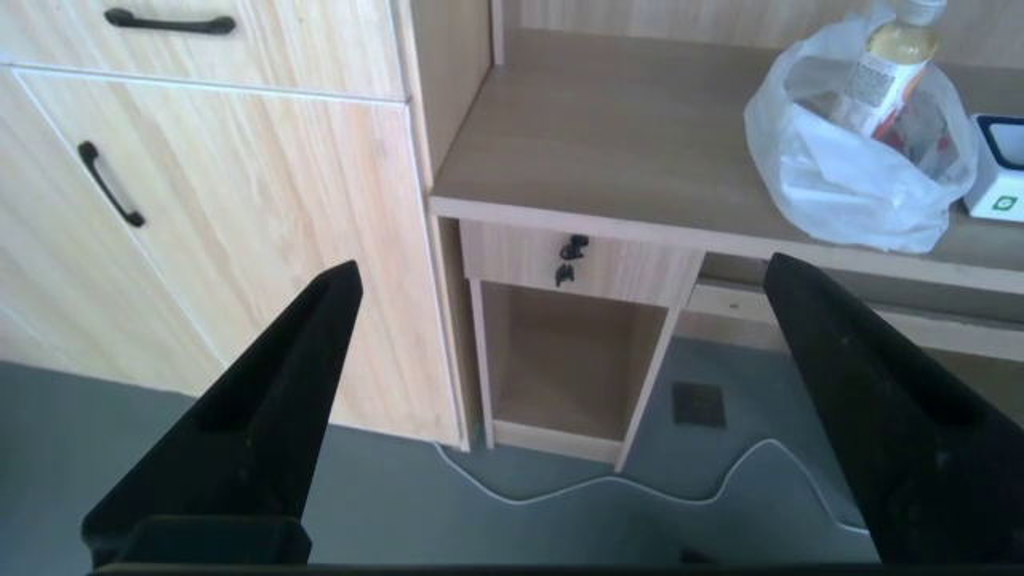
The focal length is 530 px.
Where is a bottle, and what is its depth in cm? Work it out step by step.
Pixel: (901, 48)
Endpoints: (866, 49), (920, 77)
Span in pixels = sqrt((920 - 866)^2 + (77 - 49)^2) = 61 px
Actual span ≈ 6.4 cm
Depth = focal length * actual span / span in pixels = 530 * 6.4 / 61 = 55.6 cm
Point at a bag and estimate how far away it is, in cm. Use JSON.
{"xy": [855, 194], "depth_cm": 48.6}
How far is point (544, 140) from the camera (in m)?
0.646
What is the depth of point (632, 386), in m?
0.925
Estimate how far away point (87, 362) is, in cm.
104.4
